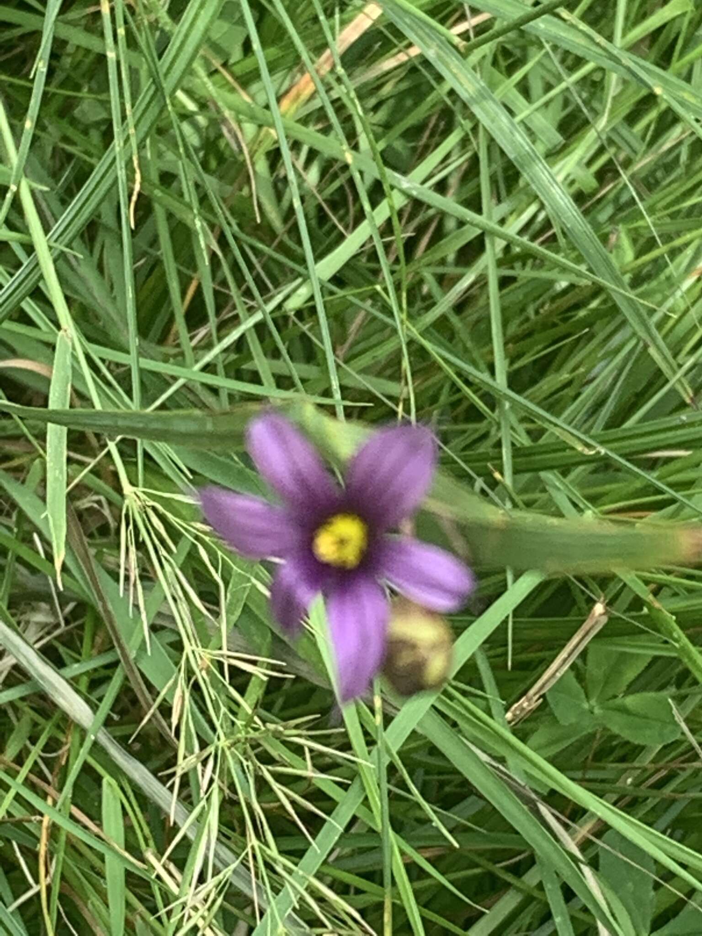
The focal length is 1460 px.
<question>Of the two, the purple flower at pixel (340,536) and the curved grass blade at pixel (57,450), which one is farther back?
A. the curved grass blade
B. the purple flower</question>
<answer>A.</answer>
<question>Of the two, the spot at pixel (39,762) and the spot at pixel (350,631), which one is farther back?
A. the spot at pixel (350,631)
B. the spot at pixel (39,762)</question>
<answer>B.</answer>
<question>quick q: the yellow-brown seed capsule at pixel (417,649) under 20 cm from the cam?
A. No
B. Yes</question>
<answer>B.</answer>
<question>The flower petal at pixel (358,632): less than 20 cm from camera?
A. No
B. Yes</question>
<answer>B.</answer>
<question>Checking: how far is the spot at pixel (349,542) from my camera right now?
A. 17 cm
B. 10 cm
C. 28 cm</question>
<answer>B.</answer>
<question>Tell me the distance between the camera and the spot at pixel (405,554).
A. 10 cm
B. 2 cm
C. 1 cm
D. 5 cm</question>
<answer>A.</answer>
